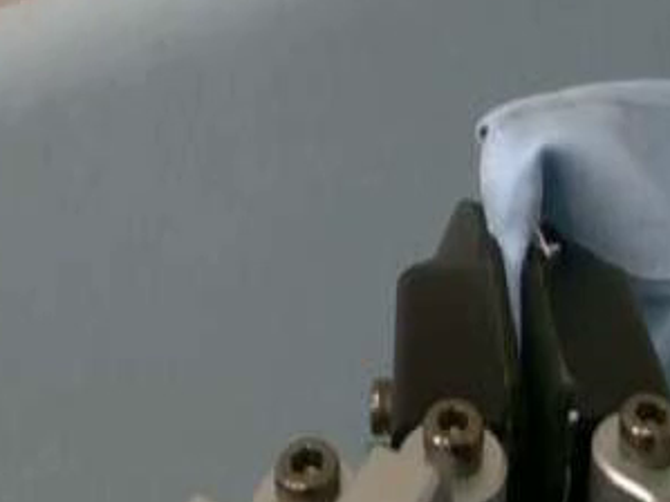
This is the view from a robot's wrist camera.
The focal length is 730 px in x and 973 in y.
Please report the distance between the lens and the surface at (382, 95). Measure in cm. 41.9cm
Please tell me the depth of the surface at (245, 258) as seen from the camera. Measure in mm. 450mm
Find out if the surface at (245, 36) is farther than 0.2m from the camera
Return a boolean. true
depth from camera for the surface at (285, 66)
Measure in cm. 41.7cm
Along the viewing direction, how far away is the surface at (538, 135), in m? 0.130m
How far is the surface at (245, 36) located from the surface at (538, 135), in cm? 30.7cm
